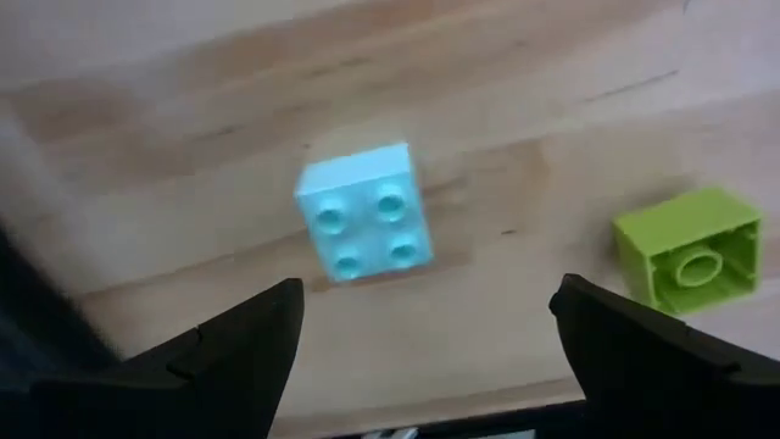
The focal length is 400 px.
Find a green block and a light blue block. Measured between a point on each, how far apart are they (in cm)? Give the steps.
Green block: at (685, 248), depth ~ 11.9 cm
Light blue block: at (367, 216), depth ~ 10.8 cm
Difference in the image plane ~ 9.7 cm
Depth difference = 11.9 - 10.8 = 1.1 cm
Distance = sqrt(difference in the image plane**2 + depth difference**2) = sqrt(9.7**2 + 1.1**2) = 9.8 cm
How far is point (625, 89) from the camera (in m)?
0.112
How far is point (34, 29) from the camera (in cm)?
10.2
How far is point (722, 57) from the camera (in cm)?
10.8
